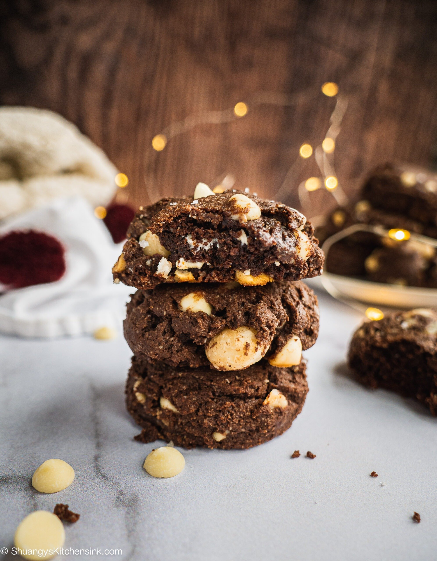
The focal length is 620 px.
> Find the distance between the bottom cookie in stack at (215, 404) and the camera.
8.5 inches.
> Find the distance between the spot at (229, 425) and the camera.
8.4 inches.
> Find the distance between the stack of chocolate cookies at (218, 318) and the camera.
8.1 inches.
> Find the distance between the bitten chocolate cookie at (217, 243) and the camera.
7.8 inches.
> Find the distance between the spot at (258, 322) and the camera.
8.1 inches.
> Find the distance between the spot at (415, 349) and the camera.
9.9 inches.
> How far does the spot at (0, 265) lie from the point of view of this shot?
11.6 inches.
